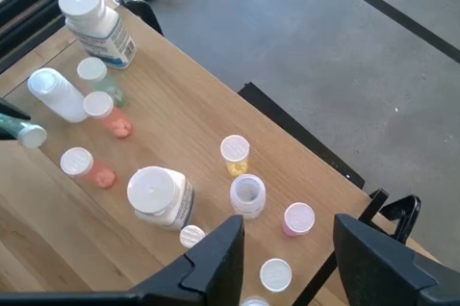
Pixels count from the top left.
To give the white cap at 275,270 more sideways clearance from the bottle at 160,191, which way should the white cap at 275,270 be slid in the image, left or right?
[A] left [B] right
B

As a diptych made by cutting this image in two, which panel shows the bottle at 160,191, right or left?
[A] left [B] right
A

